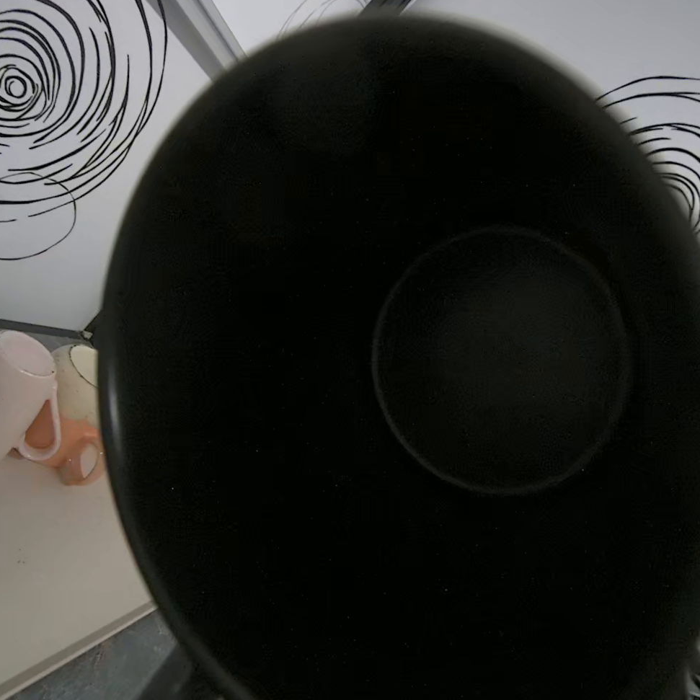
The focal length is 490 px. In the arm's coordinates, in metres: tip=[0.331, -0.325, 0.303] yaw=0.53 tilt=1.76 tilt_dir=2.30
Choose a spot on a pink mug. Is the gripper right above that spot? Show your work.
Pink mug: pixel (11, 388)
Going straight down, the gripper lands: below the image
Error right in the image ≈ -0.159 m
Error up in the image ≈ 0.305 m
Image right, in the arm's axes = (cos(yaw), sin(yaw)) = (cos(0.53), sin(0.53)) = (0.863, 0.506)
Image up, in the arm's axes = (-sin(yaw), cos(yaw)) = (-0.506, 0.863)
Move = error right · image right + error up · image up = -0.159 · (0.863, 0.506) + 0.305 · (-0.506, 0.863) = (-0.292, 0.183) m
New position = tip + move = (0.331, -0.325) + (-0.292, 0.183) = (0.039, -0.142) m
Distance to move = √((-0.292)² + 0.183²) = 0.345 m
Lined up (within 0.02 m)? 0.345 ≥ 0.02, so no
